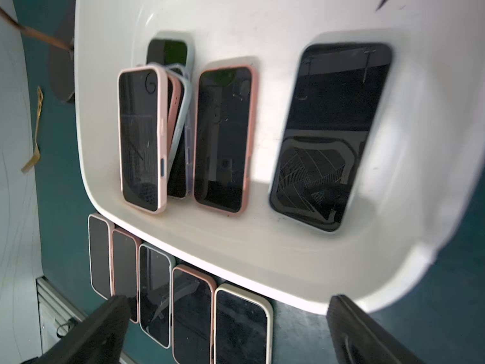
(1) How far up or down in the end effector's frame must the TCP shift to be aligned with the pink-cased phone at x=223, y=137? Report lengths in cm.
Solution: 2.6 up
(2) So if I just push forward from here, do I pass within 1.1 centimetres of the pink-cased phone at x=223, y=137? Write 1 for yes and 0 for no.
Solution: 0
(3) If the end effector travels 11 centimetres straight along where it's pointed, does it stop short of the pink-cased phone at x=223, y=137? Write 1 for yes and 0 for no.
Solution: 1
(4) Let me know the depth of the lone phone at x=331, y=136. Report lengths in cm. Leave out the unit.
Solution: 19.3
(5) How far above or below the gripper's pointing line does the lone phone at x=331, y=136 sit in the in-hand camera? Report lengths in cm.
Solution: 4.0 up
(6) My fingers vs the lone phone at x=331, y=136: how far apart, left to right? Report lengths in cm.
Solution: 9.6 to the right
